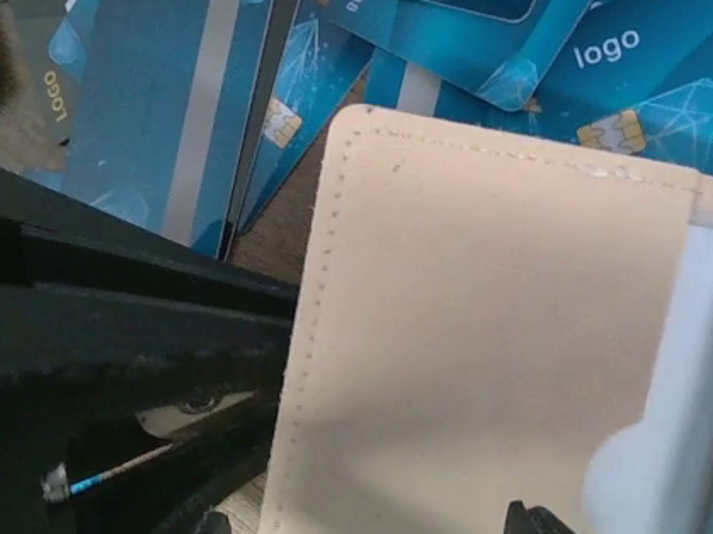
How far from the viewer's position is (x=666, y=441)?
0.345ft

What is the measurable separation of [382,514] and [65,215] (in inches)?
2.86

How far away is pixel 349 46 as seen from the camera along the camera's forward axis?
0.152 meters

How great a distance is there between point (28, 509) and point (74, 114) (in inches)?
4.91

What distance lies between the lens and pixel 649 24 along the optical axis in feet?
0.414

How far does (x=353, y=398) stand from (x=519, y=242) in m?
0.037

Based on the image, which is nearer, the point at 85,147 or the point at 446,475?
the point at 446,475

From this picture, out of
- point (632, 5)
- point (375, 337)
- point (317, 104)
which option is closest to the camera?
point (375, 337)

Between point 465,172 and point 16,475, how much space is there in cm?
7.7

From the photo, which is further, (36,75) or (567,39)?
(36,75)

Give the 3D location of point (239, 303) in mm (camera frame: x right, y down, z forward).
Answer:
(-22, 7, 124)

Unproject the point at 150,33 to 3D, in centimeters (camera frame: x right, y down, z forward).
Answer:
(-5.3, -6.0, 17.4)

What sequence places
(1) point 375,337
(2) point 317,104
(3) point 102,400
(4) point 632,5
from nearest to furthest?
(3) point 102,400, (1) point 375,337, (4) point 632,5, (2) point 317,104

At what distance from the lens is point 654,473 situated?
0.105m

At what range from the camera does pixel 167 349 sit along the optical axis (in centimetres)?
9.4

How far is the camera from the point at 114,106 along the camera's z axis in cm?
17.6

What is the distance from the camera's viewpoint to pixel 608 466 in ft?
0.345

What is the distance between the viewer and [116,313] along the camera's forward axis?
0.093 metres

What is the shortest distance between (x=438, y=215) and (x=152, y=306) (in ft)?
0.152

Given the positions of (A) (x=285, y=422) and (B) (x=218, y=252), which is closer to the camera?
(A) (x=285, y=422)

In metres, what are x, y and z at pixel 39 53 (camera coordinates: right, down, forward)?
(-0.090, -0.060, 0.191)

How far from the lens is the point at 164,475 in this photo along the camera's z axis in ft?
0.389
